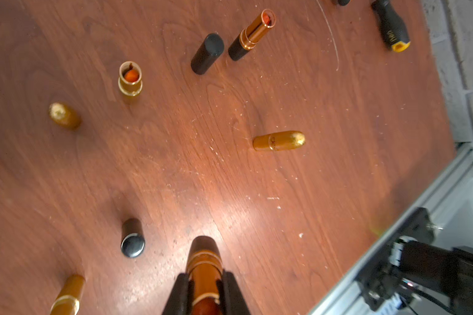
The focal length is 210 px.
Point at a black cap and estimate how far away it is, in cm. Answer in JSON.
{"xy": [210, 50], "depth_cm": 19.7}
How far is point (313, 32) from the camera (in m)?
0.301
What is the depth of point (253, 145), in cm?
26.7
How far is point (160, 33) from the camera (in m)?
0.224
